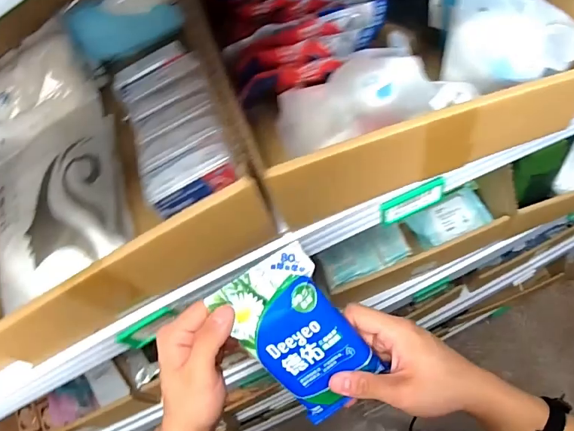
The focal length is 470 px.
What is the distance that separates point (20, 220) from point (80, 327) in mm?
138

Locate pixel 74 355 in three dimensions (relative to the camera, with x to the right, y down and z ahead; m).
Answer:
(-0.222, 0.132, 0.423)

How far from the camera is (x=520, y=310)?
1.50 m

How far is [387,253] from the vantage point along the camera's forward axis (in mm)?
718

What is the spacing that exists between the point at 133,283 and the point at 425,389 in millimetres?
258

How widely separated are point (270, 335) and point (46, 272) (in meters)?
0.23

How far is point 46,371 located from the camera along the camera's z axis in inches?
16.75

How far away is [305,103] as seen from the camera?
1.285 feet

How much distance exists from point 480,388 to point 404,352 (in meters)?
0.07

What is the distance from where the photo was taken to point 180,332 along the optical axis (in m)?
0.34

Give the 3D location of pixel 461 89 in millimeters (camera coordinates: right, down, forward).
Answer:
(146, -113, 374)

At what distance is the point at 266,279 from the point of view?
33.9 cm

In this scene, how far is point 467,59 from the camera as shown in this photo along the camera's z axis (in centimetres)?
36.8

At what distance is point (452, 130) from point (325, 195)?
13.0cm

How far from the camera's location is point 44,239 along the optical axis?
0.41m

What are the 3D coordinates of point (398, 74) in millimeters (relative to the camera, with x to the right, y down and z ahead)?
(90, -120, 373)

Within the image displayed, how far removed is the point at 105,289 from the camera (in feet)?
1.21
